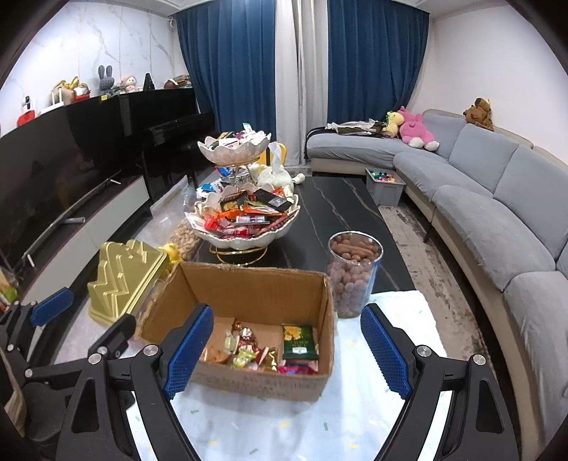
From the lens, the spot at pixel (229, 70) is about 183.4 cm away.
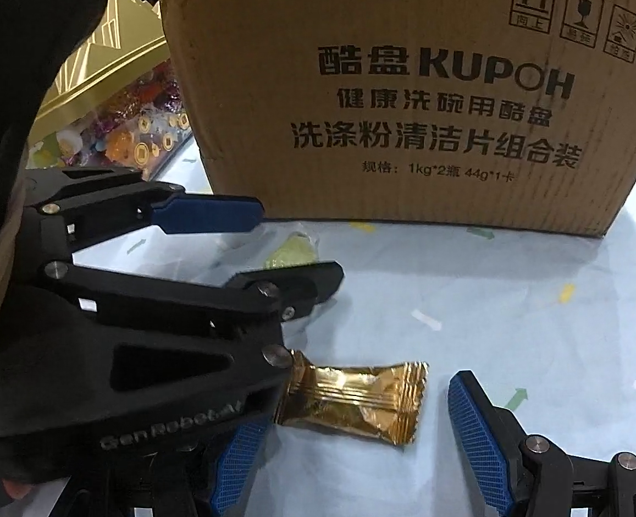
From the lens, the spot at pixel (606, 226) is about 14.6 cm away.
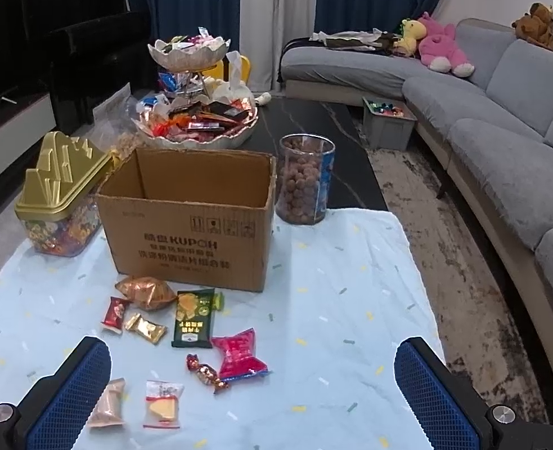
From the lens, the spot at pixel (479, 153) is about 106.8 cm away.
